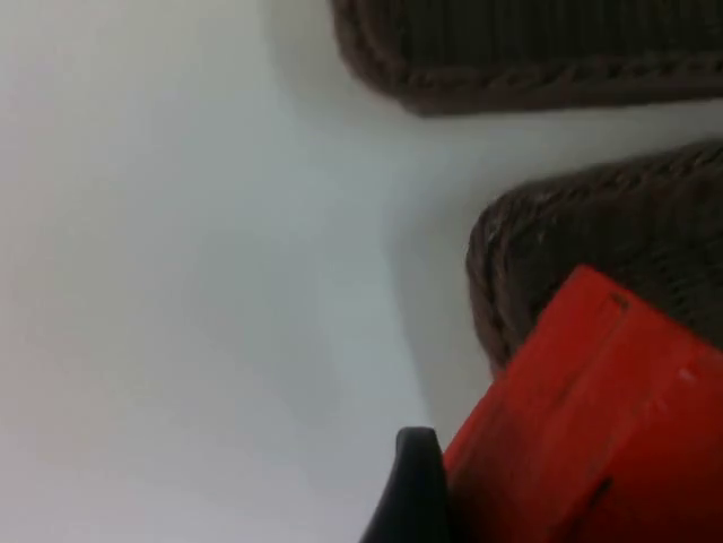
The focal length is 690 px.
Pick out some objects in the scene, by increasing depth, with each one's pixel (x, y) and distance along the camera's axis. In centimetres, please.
- dark brown woven basket: [435, 57], 32.4 cm
- dark brown woven basket: [653, 225], 32.5 cm

